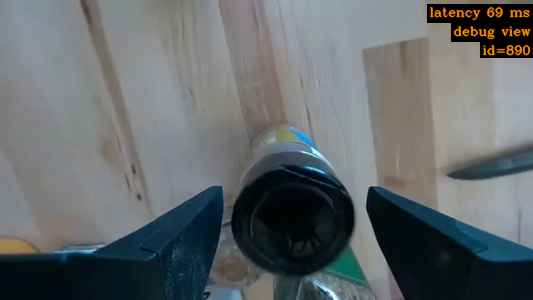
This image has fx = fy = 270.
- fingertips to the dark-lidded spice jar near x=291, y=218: 0.021 metres
